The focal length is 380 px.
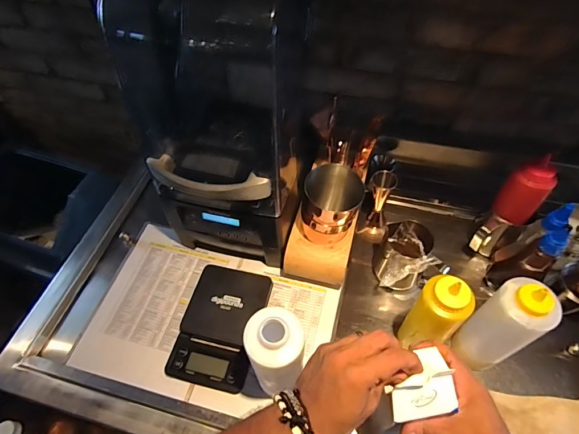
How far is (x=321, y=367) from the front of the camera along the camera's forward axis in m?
0.378

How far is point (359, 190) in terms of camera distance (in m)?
0.568

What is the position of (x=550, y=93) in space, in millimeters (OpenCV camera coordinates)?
(438, -207, 630)

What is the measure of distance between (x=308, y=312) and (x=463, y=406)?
0.926ft

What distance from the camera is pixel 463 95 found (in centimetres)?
66.5

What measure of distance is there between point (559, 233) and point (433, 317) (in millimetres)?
227

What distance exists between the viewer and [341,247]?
63.1 centimetres

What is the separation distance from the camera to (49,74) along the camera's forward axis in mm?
921

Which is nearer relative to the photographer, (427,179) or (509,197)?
(509,197)

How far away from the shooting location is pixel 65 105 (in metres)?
1.038

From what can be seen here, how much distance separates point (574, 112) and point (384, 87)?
0.321 m

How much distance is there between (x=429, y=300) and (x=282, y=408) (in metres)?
0.238

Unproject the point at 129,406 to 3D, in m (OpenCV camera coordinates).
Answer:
(-0.243, 0.288, 0.570)

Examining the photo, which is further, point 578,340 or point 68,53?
point 68,53

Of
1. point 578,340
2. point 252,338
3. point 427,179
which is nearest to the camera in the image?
point 252,338

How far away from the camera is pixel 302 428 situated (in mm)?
355

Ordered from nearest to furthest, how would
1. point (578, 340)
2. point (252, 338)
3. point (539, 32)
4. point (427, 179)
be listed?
point (252, 338), point (539, 32), point (578, 340), point (427, 179)

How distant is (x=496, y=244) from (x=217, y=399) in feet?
1.822

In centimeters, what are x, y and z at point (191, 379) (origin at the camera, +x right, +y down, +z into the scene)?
(-15.0, 24.9, 57.5)

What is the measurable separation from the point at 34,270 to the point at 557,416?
1.489 metres

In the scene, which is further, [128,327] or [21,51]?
[21,51]

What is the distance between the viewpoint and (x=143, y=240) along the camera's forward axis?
2.419 ft

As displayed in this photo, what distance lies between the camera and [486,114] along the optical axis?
684mm
